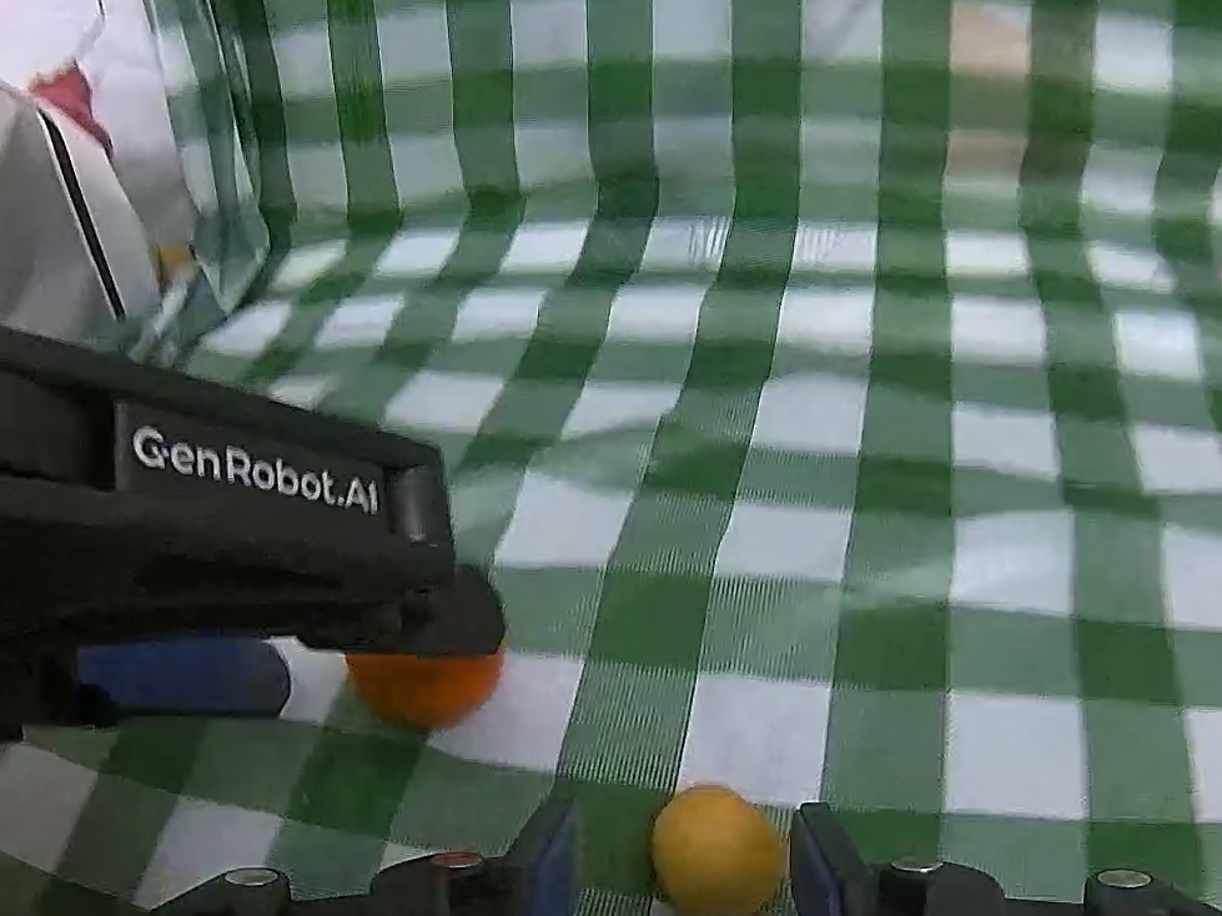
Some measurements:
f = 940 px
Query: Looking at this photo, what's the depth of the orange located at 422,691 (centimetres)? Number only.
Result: 21.5
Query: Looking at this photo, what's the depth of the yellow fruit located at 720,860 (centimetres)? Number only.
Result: 18.4
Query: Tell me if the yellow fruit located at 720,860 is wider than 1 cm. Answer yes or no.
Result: Yes.
